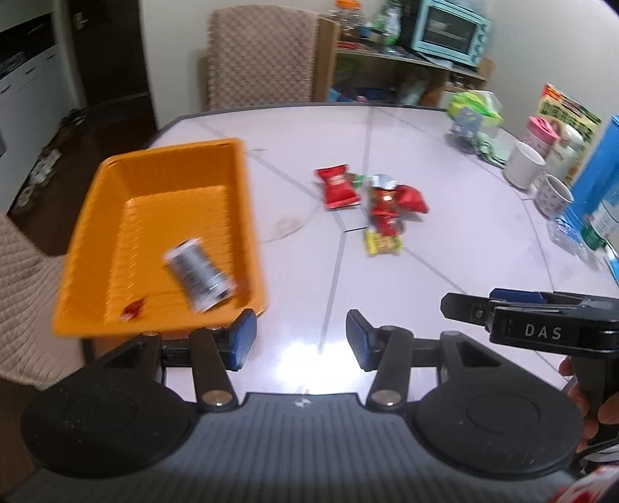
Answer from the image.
**Find a yellow flat packet. Give the pixel, then the depth in millimetres. Write "none" for anything that's not in the picture.**
(383, 243), 362 millimetres

**white ceramic mug visible?**
Yes

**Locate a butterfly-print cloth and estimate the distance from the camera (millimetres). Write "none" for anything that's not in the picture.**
none

**Which one's further back, the surface at (243, 32) or the surface at (154, 126)?**
surface at (154, 126)

